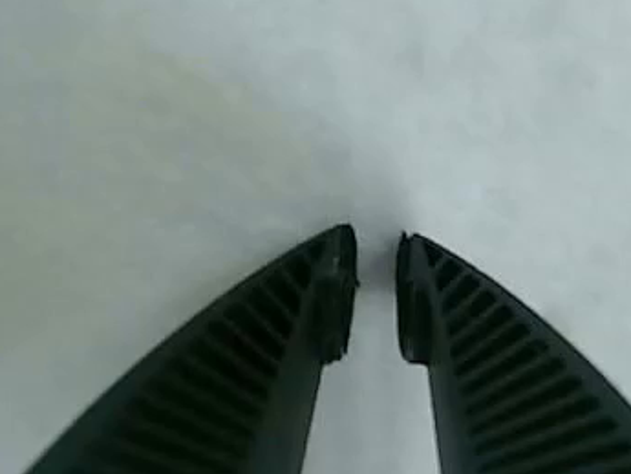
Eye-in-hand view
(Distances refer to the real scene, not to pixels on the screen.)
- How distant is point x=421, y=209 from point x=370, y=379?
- 3.5 centimetres
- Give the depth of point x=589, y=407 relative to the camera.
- 9.3 centimetres
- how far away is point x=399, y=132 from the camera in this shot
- 14.8 centimetres
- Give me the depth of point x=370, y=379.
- 16.2 centimetres
